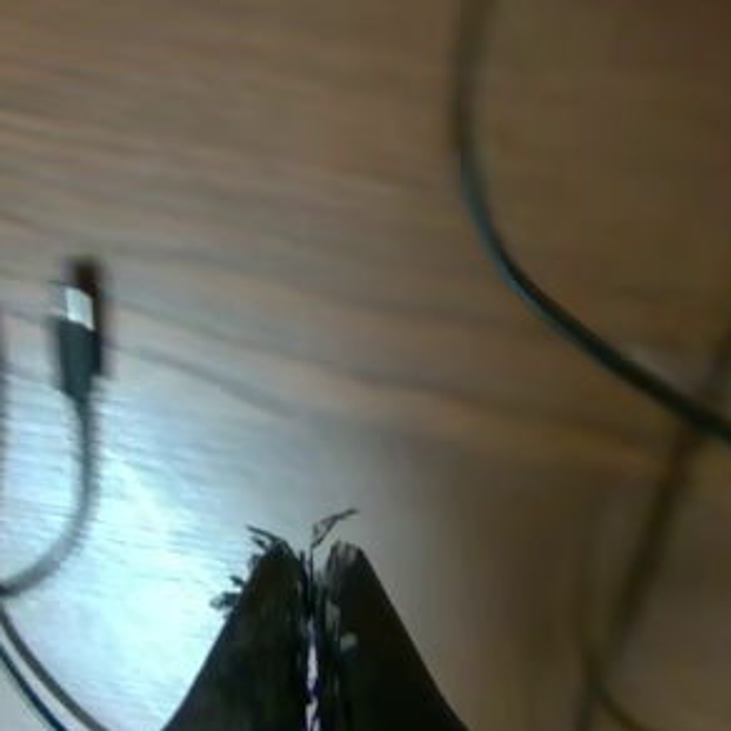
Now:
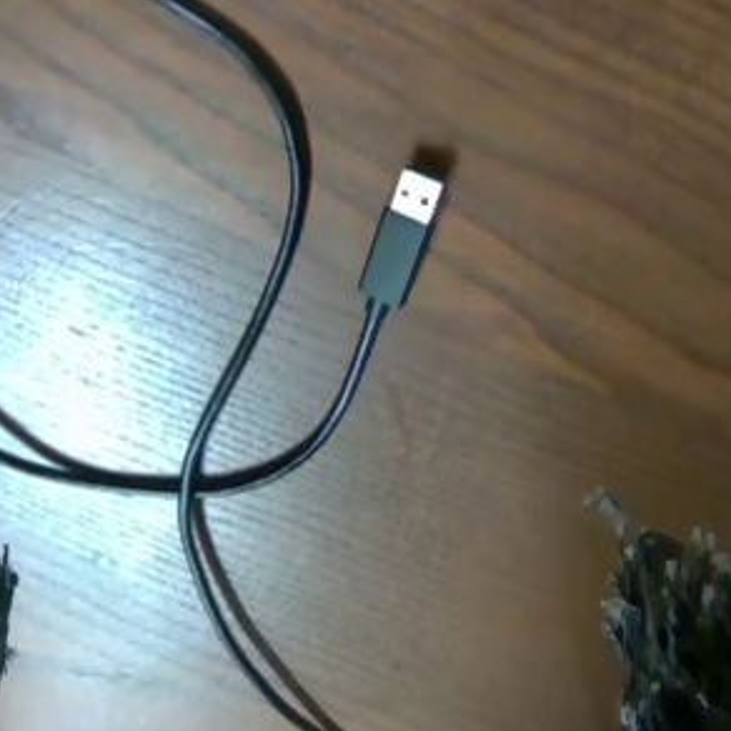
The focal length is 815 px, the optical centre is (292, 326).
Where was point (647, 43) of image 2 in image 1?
[220, 134]
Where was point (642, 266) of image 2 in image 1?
[290, 313]
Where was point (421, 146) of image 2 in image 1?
[69, 260]
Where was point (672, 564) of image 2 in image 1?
on the gripper
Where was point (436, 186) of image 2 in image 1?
[80, 292]
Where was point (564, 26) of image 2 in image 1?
[149, 138]
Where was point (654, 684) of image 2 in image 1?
on the gripper
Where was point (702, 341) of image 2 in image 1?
[368, 363]
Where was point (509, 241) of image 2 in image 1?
[172, 320]
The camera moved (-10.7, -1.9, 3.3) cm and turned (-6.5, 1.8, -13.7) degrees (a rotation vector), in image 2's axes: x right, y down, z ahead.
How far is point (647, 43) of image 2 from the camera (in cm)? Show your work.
In image 1: (220, 134)
Lens distortion: small
Without the rotation = (220, 134) rotated by (6.5, -1.8, 13.7) degrees = (252, 18)
Disparity in x = 252 - 647 = -395 px
Pixels from centre = 252 - 292 = -40 px
Depth = (focal length · move right - pixels from centre · move ahead) / disparity = (815 · (-10.7) - (-40) · 3.3) / (-395) = (-8720.5 - (-132)) / (-395) = -8588.5 / (-395) = 21.7 cm
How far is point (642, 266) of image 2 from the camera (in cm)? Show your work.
In image 1: (290, 313)
Lens distortion: small
Without the rotation = (290, 313) rotated by (6.5, -1.8, 13.7) degrees = (279, 218)
Disparity in x = 279 - 642 = -363 px
Pixels from centre = 279 - 292 = -13 px
Depth = (focal length · move right - pixels from centre · move ahead) / disparity = (815 · (-10.7) - (-13) · 3.3) / (-363) = (-8720.5 - (-42.9)) / (-363) = -8677.6 / (-363) = 23.9 cm
